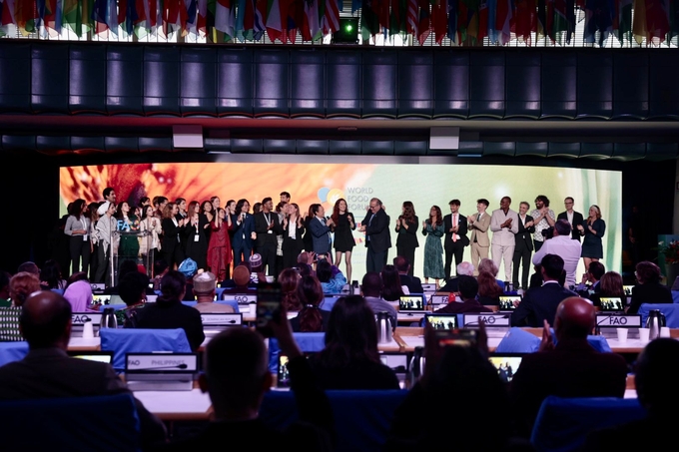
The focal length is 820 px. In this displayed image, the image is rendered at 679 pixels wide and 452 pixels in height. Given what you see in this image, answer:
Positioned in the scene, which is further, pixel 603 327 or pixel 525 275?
pixel 525 275

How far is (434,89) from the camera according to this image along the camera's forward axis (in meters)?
17.6

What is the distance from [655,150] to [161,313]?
1606 centimetres

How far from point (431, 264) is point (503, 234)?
1648 mm

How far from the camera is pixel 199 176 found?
1917 cm

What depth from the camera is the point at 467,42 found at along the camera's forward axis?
18172 millimetres

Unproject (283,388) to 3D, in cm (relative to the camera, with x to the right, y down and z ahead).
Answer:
(-29, 83, 419)

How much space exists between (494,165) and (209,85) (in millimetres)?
6975

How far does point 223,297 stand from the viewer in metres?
8.77

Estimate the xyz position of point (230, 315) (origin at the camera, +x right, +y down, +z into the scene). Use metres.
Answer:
(-0.85, 0.70, 6.42)

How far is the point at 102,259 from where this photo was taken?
1736 cm

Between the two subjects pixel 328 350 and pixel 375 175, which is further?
pixel 375 175

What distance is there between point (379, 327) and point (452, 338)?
147 inches

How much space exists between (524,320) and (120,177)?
14234mm

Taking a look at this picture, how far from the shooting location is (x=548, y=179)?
1970 centimetres

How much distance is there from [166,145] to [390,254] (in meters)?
5.84

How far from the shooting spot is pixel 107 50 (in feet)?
56.7

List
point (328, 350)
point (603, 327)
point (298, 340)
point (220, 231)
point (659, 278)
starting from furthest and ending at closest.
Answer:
point (220, 231) > point (659, 278) > point (603, 327) > point (298, 340) > point (328, 350)

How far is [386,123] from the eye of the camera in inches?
744

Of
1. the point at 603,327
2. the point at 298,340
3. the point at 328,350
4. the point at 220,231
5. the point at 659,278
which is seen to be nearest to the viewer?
the point at 328,350

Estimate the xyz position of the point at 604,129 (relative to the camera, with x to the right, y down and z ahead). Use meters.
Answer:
(6.28, -2.29, 19.45)

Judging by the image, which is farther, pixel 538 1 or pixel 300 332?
pixel 538 1

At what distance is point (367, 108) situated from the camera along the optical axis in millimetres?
17625
